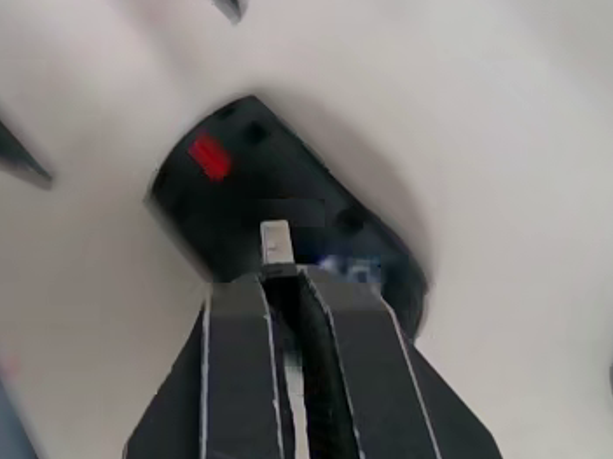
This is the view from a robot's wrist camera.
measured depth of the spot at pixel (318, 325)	7.9 centimeters
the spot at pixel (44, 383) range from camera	25.1 centimeters
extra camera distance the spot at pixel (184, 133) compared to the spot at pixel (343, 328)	18.3 centimeters
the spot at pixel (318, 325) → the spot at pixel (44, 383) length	20.6 centimeters
